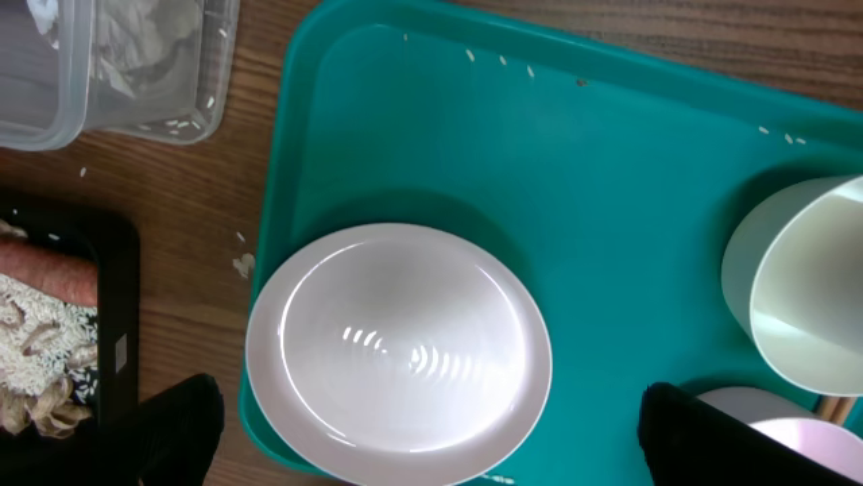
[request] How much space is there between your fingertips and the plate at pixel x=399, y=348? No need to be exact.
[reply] 19 cm
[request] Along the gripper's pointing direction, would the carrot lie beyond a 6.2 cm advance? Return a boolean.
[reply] true
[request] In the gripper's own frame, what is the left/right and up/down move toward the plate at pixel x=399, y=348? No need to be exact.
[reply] left 2 cm; down 11 cm
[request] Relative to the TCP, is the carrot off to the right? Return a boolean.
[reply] false
